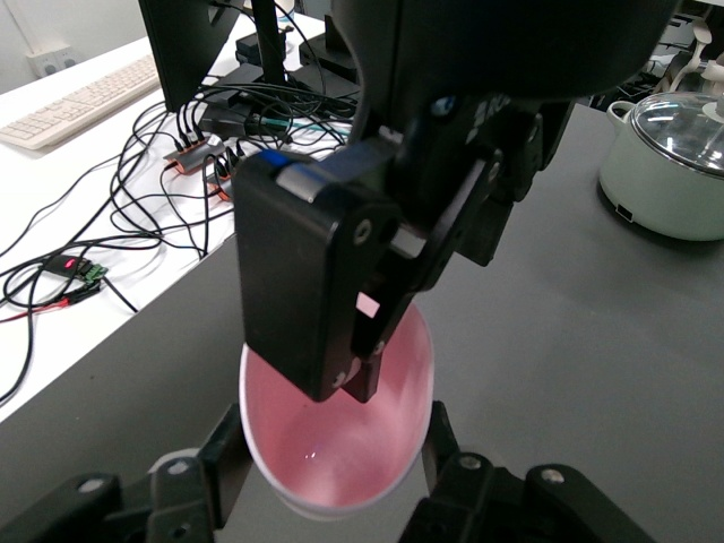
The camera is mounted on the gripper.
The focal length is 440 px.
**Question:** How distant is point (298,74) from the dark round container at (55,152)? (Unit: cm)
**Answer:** Not in frame.

